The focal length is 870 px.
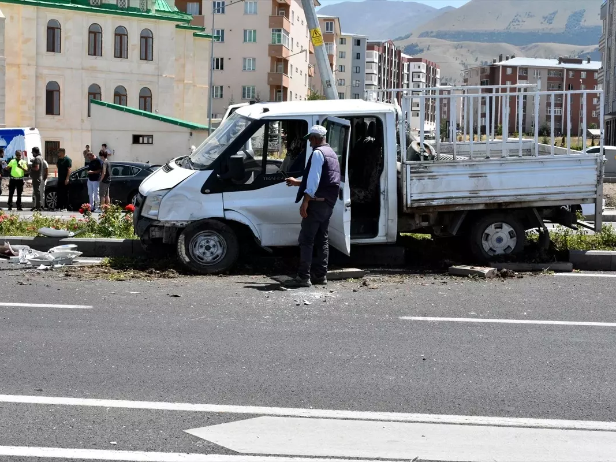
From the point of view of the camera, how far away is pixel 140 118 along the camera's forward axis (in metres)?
50.3

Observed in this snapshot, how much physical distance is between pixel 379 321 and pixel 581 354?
6.24 feet

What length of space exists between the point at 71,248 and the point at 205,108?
5203 cm

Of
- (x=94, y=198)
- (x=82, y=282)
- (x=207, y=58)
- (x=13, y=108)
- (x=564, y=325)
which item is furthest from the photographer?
(x=207, y=58)

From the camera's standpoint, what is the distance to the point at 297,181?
10336mm

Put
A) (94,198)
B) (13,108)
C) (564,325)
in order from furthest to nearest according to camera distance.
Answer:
(13,108), (94,198), (564,325)

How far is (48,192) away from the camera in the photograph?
78.9 ft

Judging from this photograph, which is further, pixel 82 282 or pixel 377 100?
pixel 377 100

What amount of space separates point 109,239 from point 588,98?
269 inches

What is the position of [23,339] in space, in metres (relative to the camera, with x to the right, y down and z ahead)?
(-2.36, 0.90, 7.22)

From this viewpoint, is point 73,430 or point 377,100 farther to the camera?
point 377,100

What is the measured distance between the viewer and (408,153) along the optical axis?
37.9 feet

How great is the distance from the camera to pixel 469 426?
5329 millimetres

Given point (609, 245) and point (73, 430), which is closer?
point (73, 430)

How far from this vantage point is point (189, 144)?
2016 inches

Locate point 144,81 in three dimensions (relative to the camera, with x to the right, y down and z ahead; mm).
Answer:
(-10563, -9686, 56302)

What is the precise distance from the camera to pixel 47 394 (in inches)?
229

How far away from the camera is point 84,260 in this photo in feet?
38.9

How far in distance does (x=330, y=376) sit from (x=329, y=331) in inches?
53.9

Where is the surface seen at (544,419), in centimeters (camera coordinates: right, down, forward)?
(148, 118, 547)

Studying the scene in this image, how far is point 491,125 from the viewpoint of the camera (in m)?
11.7

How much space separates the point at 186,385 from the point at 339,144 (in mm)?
5290

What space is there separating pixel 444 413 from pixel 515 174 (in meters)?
6.32
